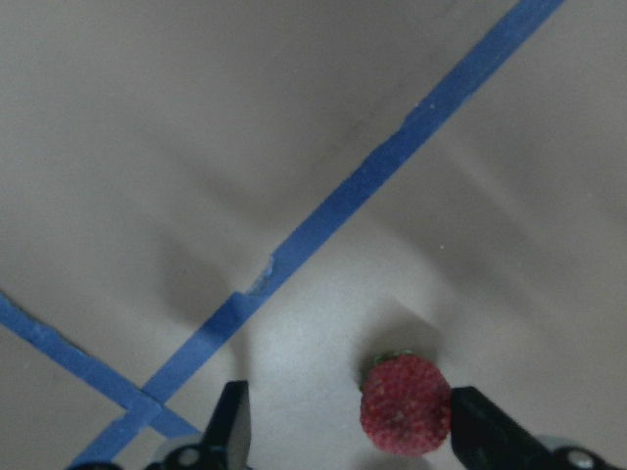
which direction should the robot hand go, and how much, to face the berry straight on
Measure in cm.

right 1.6 and up 0.9

